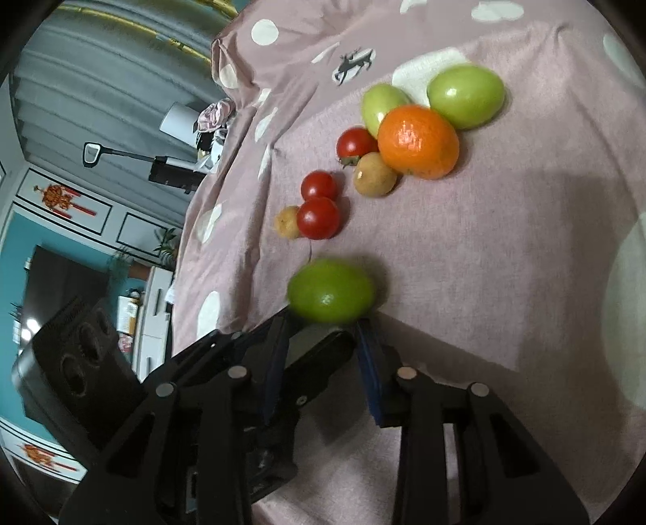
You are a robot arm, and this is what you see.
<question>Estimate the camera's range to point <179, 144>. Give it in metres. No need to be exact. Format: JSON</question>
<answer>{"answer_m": 1.14}</answer>
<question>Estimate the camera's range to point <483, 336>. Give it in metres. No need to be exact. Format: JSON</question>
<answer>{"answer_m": 0.08}</answer>
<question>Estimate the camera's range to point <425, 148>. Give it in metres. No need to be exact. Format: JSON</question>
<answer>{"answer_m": 0.10}</answer>
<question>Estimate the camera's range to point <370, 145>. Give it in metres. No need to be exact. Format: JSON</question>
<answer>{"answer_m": 0.15}</answer>
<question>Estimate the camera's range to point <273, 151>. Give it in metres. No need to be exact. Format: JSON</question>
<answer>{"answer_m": 0.22}</answer>
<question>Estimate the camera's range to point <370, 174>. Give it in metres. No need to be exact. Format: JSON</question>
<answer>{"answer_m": 0.13}</answer>
